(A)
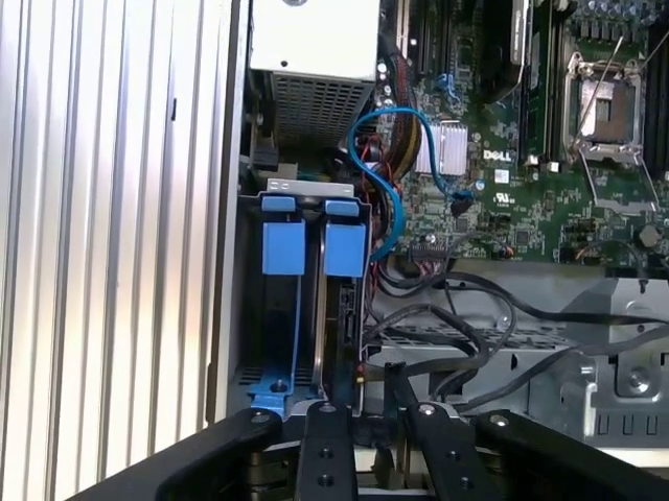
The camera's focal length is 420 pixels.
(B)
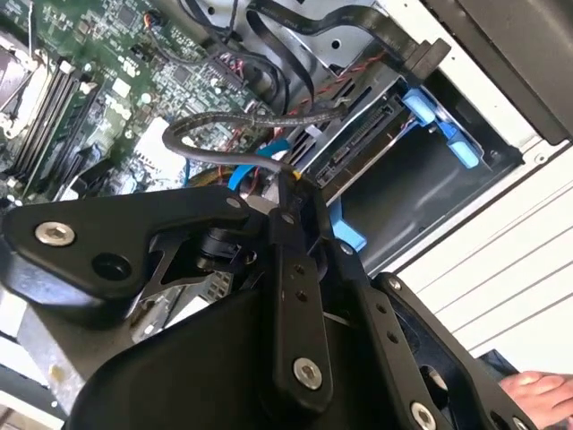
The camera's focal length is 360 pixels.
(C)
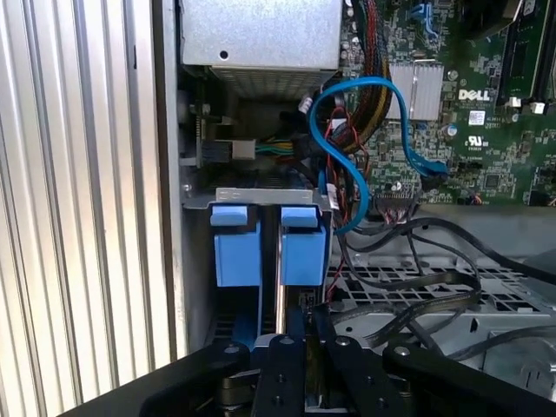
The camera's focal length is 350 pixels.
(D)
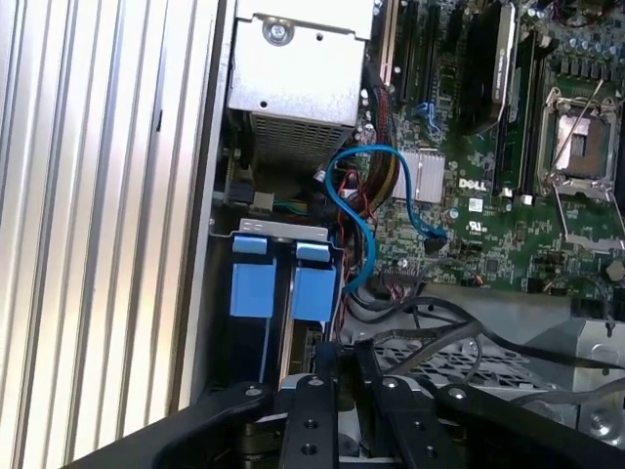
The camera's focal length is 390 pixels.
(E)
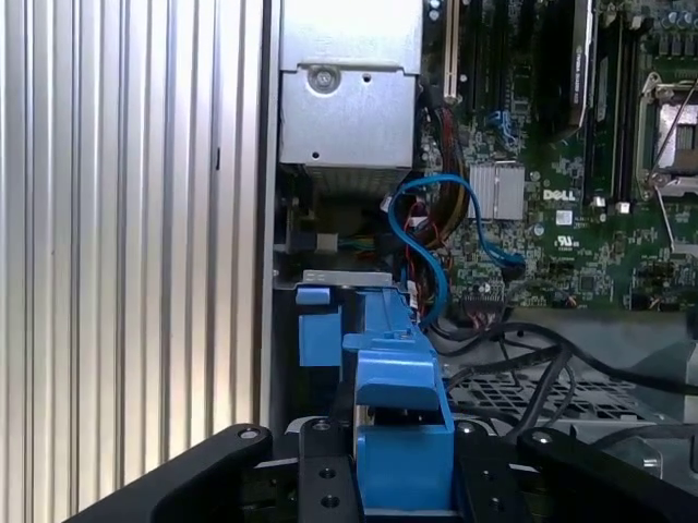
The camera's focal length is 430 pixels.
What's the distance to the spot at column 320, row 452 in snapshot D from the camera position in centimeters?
7.6
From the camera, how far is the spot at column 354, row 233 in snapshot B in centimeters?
20.0
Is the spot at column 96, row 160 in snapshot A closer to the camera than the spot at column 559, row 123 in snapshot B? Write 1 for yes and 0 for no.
0
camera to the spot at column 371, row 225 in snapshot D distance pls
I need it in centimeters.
33.8
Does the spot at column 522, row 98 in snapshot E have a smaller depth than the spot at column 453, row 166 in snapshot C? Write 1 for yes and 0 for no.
0
